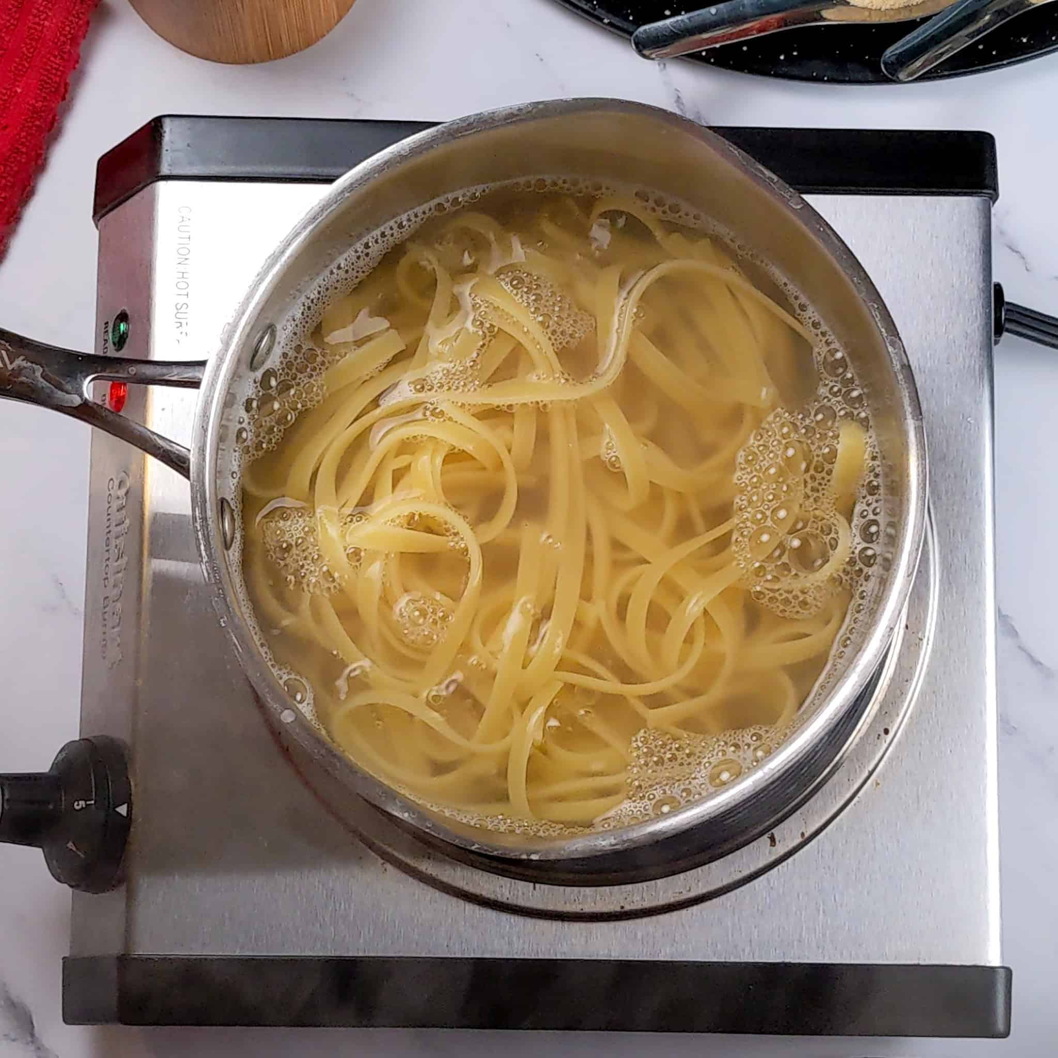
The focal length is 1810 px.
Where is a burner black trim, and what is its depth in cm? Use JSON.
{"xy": [545, 994], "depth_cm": 53.2}
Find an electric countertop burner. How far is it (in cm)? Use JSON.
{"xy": [438, 917], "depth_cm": 53.2}
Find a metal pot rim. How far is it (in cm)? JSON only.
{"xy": [271, 686], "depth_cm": 46.6}
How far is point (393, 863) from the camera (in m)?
0.53
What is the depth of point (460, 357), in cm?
53.3
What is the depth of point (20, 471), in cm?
62.1
